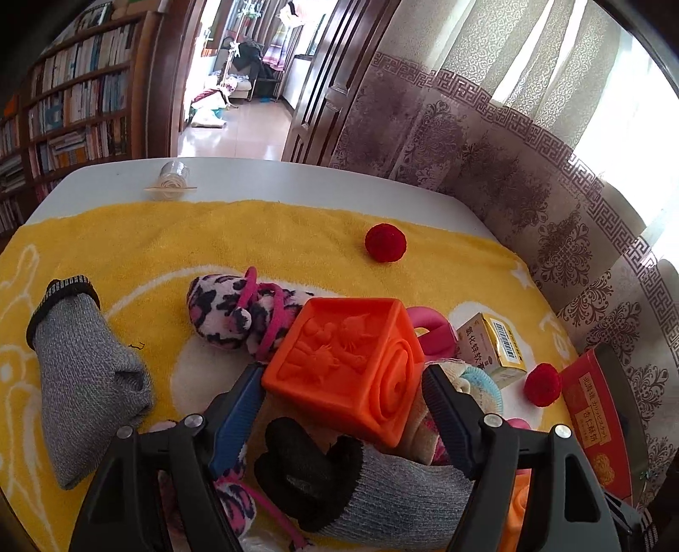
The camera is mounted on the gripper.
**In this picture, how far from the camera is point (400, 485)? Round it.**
Approx. 8 centimeters.

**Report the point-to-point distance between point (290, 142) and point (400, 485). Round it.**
Approx. 159 centimeters.

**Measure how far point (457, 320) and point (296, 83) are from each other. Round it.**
Approx. 419 centimeters.

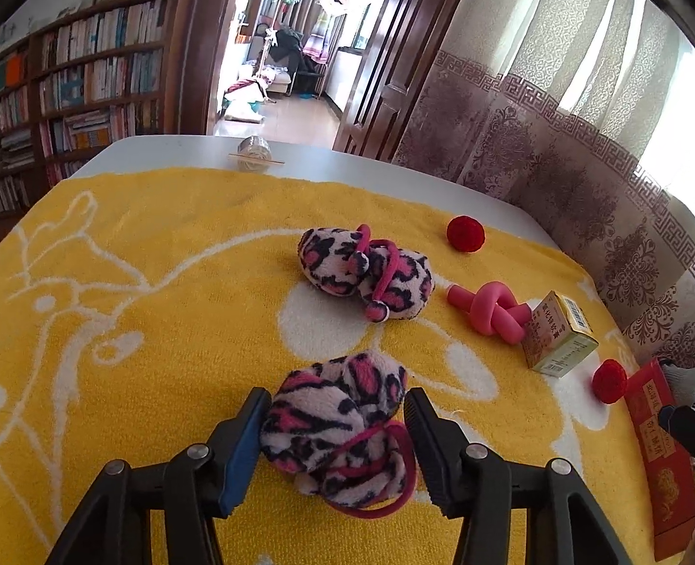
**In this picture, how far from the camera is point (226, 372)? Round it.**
Approx. 13 centimeters.

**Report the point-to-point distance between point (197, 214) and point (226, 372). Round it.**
Approx. 14 centimeters.

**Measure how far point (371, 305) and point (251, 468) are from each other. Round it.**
Approx. 10 centimeters.

